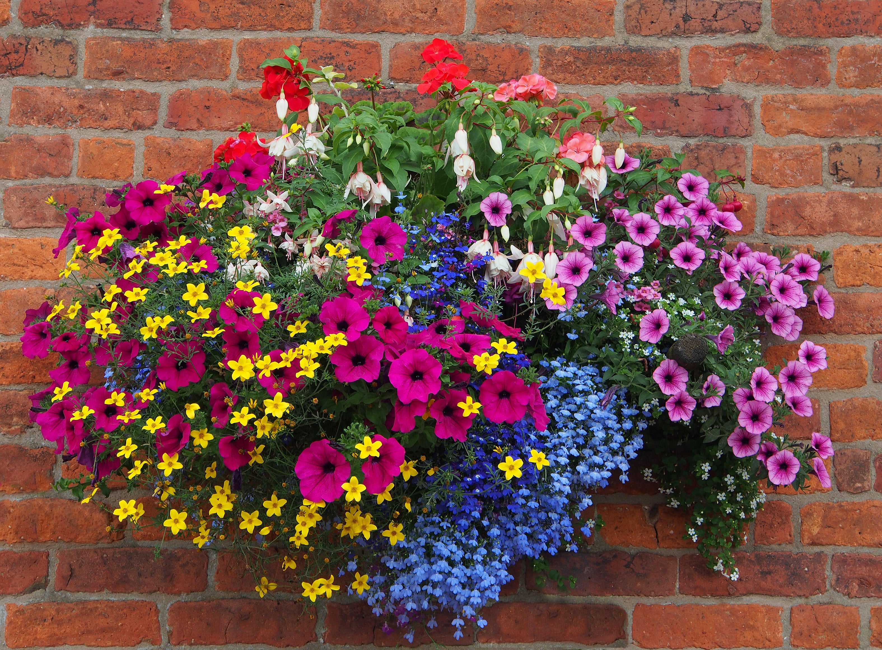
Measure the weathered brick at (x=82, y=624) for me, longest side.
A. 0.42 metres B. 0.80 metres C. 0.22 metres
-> C. 0.22 metres
